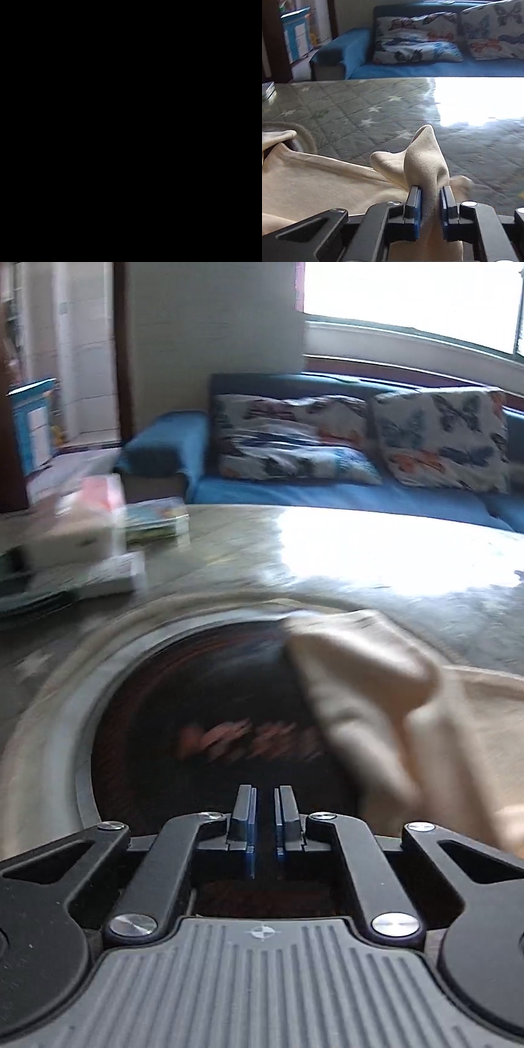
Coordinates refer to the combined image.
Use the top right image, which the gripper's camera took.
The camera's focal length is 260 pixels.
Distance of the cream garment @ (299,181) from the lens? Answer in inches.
11.2

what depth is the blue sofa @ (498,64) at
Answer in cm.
146.9

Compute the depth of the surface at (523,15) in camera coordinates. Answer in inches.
61.1

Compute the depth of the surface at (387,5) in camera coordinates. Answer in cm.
179.4

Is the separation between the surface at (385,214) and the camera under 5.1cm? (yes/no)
no

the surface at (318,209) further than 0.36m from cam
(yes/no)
no

